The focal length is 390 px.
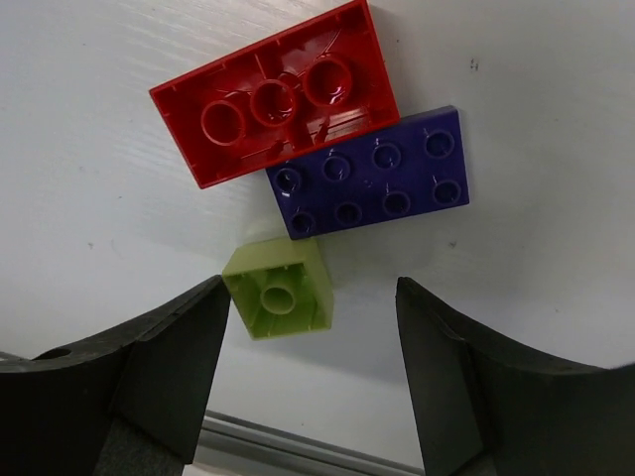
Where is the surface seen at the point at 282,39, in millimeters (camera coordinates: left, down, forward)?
(11, -51, 100)

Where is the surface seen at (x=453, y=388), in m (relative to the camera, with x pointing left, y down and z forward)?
(-0.026, 0.032, 0.080)

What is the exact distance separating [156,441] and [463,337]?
7.4 centimetres

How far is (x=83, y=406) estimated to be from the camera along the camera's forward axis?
0.06 metres

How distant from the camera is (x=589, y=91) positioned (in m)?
0.12

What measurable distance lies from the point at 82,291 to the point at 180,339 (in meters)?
0.10

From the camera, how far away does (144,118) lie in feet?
0.44

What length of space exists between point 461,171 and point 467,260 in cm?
4.1

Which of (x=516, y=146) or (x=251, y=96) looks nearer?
(x=251, y=96)

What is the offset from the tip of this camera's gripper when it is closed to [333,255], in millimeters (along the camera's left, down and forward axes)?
(-9, -11, 4)

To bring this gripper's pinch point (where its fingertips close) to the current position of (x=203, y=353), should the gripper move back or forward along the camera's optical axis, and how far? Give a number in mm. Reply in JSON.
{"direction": "back", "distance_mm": 30}

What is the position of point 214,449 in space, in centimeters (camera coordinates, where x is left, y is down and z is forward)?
(6.4, 12.3, 22.1)

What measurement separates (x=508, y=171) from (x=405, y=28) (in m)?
0.06

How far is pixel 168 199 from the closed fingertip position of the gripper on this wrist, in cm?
6.4

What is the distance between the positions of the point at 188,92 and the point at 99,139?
0.177 ft

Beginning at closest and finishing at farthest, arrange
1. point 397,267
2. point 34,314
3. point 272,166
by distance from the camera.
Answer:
point 272,166 < point 397,267 < point 34,314

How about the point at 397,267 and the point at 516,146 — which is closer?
the point at 516,146

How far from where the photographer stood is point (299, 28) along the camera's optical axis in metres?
0.10

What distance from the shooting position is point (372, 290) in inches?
6.28

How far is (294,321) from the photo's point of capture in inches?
5.72

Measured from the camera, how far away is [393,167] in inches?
4.74

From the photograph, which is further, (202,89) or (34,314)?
(34,314)

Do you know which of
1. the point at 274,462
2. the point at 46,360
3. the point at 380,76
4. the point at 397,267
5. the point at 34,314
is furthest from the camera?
the point at 274,462

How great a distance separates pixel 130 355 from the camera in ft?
0.25

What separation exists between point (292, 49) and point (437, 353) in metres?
0.09

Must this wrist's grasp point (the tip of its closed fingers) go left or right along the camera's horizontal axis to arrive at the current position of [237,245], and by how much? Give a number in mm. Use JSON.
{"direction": "left", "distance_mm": 30}

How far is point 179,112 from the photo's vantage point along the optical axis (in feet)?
0.36
